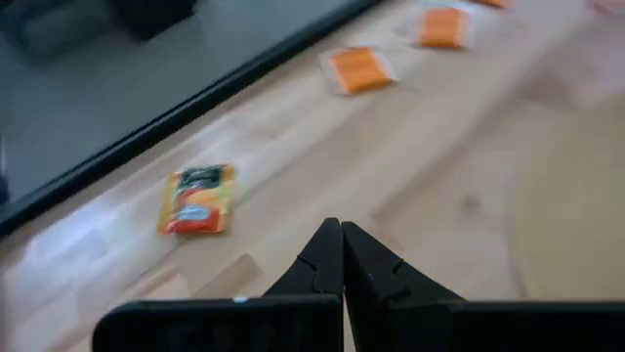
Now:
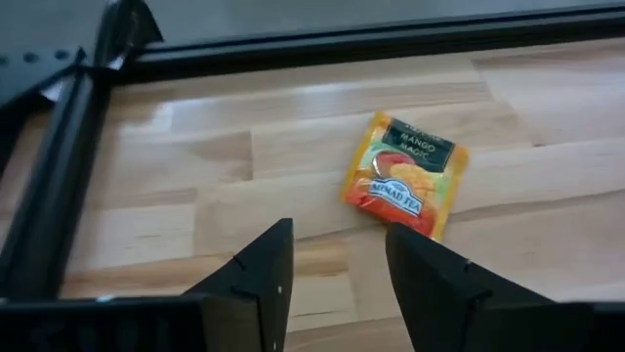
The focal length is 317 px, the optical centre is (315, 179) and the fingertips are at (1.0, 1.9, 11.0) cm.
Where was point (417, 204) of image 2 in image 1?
[207, 211]
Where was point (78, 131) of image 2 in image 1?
out of view
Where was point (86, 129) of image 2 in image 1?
out of view
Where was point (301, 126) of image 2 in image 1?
[130, 204]
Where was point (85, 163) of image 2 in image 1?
out of view
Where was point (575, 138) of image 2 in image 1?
[294, 122]
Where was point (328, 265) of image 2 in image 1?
[168, 274]
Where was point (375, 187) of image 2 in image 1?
[180, 215]
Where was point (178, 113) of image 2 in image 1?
[42, 242]
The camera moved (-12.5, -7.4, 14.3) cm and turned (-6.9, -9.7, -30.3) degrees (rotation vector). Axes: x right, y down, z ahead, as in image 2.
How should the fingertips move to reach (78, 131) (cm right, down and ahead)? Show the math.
In image 1: out of view, so can't triangulate
Depth ≈ 24.6 cm
Right of the camera ≈ -18.6 cm
Down from the camera ≈ -3.7 cm
From the fingertips = (right, down, depth) − fingertips = (-18.6, -3.7, 24.6) − (1.0, 1.9, 11.0) = (-19.6, -5.6, 13.6) cm
Is that point where the fingertips would close? no
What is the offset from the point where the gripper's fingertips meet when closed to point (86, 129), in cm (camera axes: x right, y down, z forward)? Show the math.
In image 1: out of view, so can't triangulate
Depth ≈ 25.4 cm
Right of the camera ≈ -18.6 cm
Down from the camera ≈ -4.0 cm
From the fingertips = (right, down, depth) − fingertips = (-18.6, -4.0, 25.4) − (1.0, 1.9, 11.0) = (-19.6, -5.9, 14.4) cm
Is that point where the fingertips would close? no
